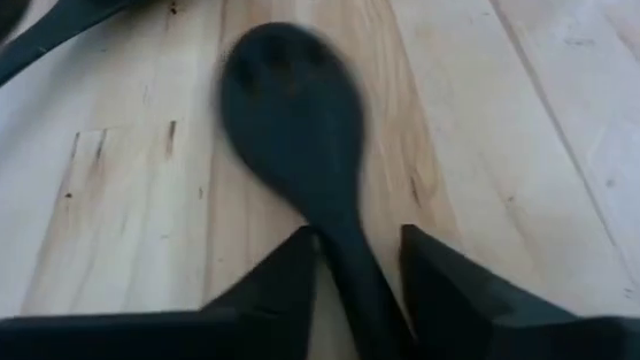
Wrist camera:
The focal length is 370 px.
Question: Quick one: the spot at (222, 5) nearer the lens than the slotted spoon at pixel (347, 244)?
Answer: no

Question: delta depth the spot at (395, 36) vs the spot at (360, 338)? Give it in inches.
Answer: 1.9

Question: How far does the camera sit from the spot at (393, 301)? Give it in inches.
Answer: 3.6

